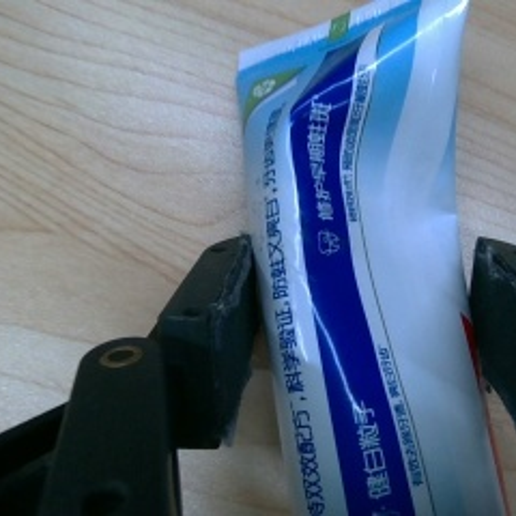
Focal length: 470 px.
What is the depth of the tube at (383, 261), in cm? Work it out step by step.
Real span ≈ 3.7 cm
Edges: (257, 271), (461, 256)
Span in the image = √((461 - 257)² + (271 - 256)²) = 205 px
Distance = focal length · real span / span in the image = 470 · 3.7 / 205 = 8.5 cm
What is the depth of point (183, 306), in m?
0.070
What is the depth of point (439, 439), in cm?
8.6
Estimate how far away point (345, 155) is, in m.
0.092
